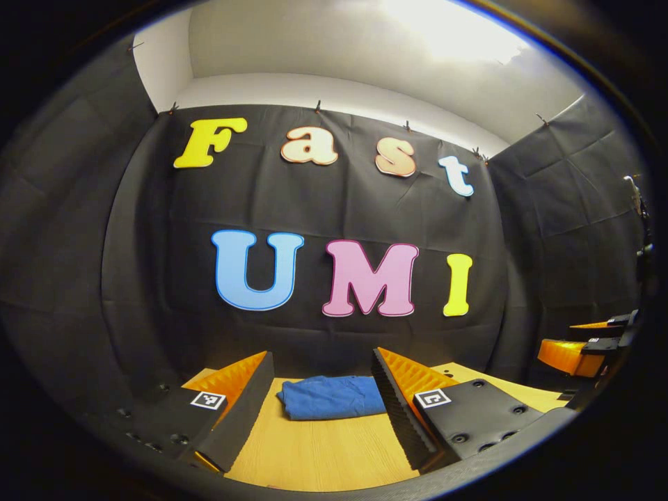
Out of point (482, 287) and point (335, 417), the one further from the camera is point (482, 287).
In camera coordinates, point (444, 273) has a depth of 80 cm.
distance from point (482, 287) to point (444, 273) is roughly 26 cm
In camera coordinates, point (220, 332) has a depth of 62 cm.
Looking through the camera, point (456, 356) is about 81 cm away.
